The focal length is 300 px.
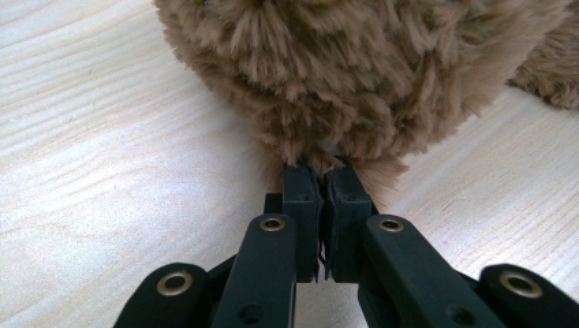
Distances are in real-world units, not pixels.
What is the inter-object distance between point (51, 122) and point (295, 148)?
110 mm

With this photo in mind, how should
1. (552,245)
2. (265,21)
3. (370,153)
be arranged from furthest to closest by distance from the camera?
(552,245)
(370,153)
(265,21)

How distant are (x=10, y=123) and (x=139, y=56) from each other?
6.0cm

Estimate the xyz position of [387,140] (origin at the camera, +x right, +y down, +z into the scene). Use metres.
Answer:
(0.027, -0.007, 0.083)

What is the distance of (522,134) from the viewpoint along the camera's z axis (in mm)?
130

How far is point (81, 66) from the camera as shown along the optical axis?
0.139 metres

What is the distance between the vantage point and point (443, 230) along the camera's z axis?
11.0cm

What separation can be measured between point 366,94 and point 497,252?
0.082 m

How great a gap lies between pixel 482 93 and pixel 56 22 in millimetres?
193

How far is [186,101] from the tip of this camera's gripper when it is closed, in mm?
68

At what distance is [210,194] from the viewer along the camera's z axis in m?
0.113

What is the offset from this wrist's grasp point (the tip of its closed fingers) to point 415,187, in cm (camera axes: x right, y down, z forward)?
(4.0, 0.2, 0.4)

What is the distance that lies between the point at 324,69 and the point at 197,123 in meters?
0.075

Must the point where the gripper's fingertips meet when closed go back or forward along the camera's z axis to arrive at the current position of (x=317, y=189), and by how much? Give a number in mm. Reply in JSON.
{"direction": "back", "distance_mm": 31}

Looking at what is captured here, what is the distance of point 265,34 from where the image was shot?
0.065 metres

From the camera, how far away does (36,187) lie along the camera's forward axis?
111mm

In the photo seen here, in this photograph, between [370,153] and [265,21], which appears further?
[370,153]

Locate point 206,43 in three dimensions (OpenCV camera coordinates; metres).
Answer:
(-0.019, -0.028, 0.068)

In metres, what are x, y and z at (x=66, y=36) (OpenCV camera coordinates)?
(-0.112, -0.064, 0.147)

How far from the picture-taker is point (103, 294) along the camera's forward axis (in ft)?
0.315

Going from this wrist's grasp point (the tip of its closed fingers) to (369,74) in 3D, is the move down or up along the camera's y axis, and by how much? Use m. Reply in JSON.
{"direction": "up", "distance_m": 0.028}

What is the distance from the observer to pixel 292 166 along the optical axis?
0.296 ft

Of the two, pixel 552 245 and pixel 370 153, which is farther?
pixel 552 245

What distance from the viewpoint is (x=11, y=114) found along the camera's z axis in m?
0.125

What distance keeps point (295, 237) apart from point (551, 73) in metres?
0.147

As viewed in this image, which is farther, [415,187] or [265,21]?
[415,187]

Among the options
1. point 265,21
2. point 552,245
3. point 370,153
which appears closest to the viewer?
point 265,21
